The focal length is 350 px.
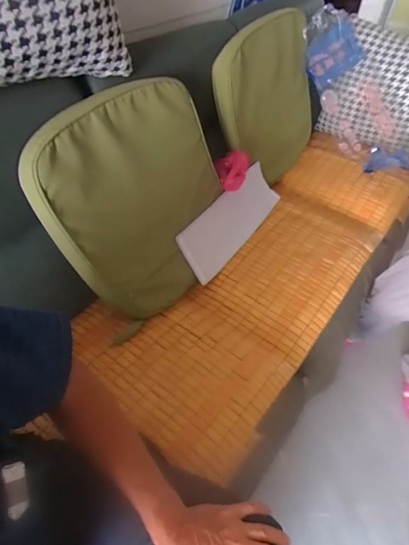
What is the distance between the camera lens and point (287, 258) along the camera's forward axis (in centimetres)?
96.2

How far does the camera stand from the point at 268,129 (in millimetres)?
1097

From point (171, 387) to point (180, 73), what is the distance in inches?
31.35

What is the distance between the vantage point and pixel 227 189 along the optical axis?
0.920m

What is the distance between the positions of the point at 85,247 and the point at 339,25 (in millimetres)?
1130

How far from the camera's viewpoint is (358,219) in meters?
1.132

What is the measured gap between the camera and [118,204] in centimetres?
76.3

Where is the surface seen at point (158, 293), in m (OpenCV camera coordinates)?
(-0.105, 0.046, 0.794)

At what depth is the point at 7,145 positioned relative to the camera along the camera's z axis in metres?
0.592

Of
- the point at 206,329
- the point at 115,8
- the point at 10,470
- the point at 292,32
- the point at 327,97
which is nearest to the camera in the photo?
the point at 10,470

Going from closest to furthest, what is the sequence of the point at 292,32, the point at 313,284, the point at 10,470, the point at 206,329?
1. the point at 10,470
2. the point at 206,329
3. the point at 313,284
4. the point at 292,32

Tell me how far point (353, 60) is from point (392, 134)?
29.2cm

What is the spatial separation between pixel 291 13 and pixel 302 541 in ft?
4.711

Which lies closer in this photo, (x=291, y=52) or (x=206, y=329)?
(x=206, y=329)

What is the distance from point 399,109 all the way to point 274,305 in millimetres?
868

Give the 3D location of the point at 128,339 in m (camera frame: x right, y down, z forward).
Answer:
(-0.164, 0.145, 0.758)

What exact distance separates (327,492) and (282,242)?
2.199ft

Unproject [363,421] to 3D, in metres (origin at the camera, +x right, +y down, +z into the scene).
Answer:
(0.452, 0.424, 0.999)

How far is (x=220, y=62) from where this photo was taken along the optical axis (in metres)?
0.908

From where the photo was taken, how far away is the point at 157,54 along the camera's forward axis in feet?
2.720

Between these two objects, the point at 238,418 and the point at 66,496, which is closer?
the point at 66,496

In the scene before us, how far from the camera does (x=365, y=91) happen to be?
1241mm

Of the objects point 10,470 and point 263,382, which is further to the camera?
point 263,382
